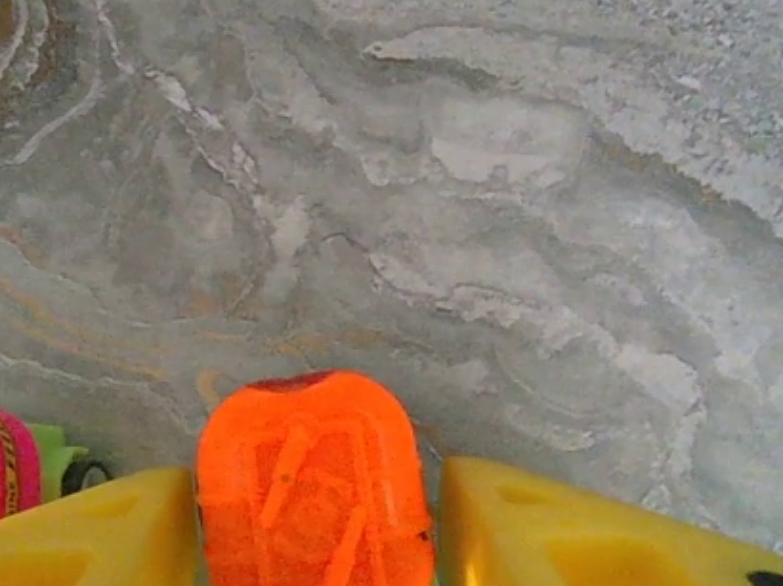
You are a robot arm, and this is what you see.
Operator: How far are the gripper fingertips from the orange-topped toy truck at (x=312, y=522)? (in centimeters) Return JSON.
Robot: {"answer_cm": 1.6}
